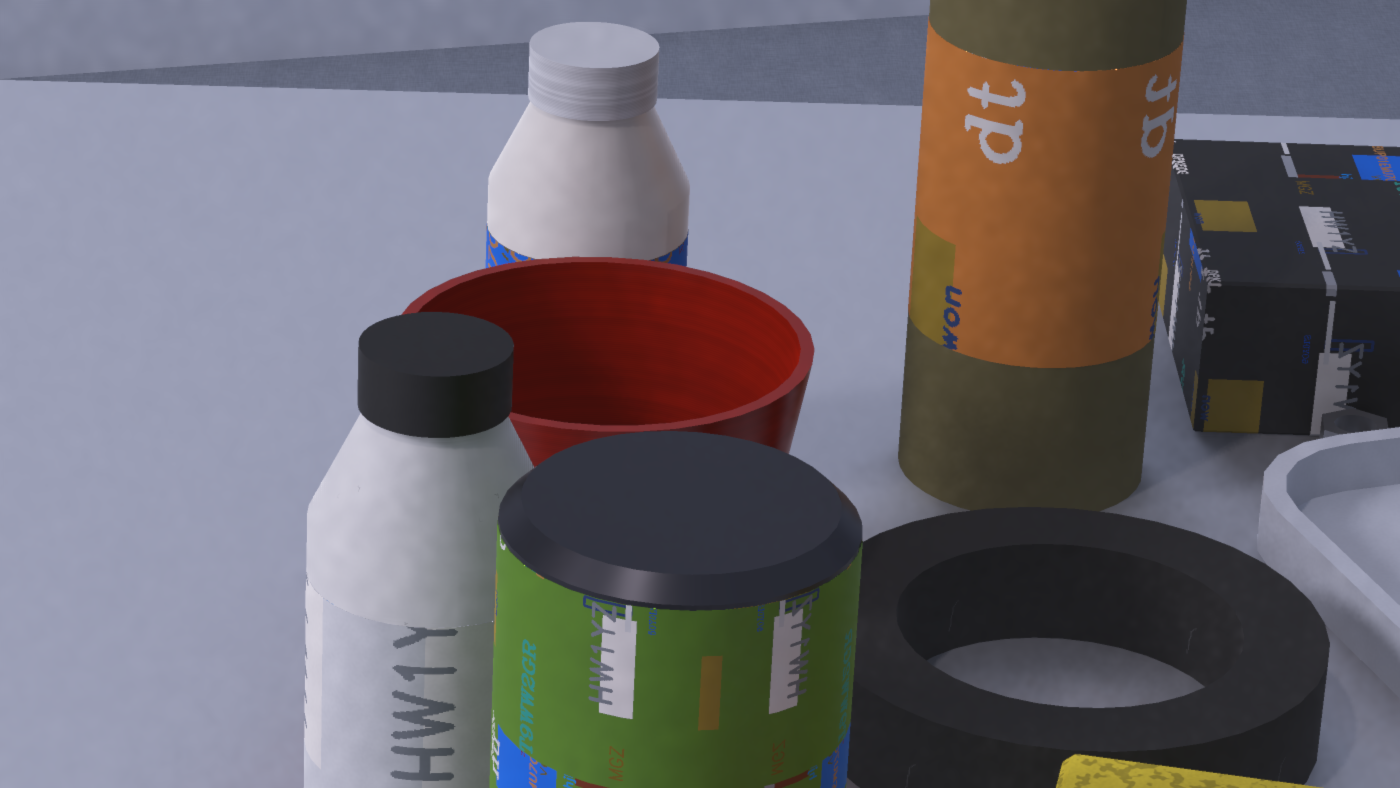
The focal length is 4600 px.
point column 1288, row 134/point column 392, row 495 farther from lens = point column 1288, row 134
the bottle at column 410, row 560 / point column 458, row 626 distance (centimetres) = 1.7
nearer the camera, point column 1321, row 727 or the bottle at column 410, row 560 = bottle at column 410, row 560
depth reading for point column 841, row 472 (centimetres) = 112.2
